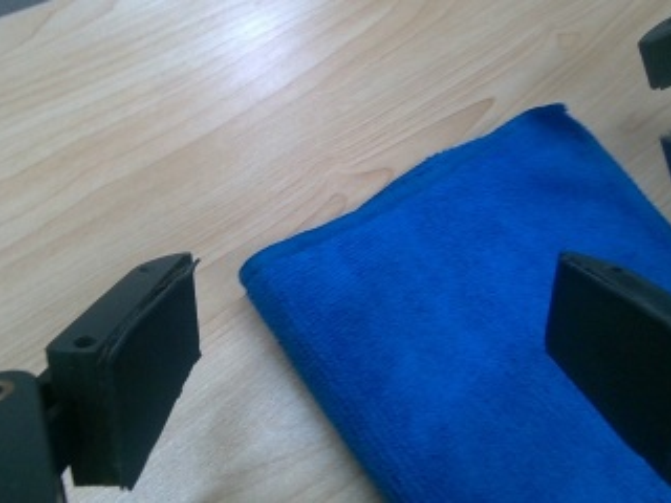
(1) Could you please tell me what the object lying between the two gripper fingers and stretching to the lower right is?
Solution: It is a folded cloth, which looks like a small towel.
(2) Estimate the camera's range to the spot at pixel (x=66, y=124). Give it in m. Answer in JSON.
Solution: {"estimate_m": 0.190}
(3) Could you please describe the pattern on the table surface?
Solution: The table surface has a wood-grain pattern with flowing lines.
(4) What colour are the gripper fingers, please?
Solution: The gripper fingers are black.
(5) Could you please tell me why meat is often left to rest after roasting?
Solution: Resting lets the juices settle back through the meat, so it stays moister when it is cut.
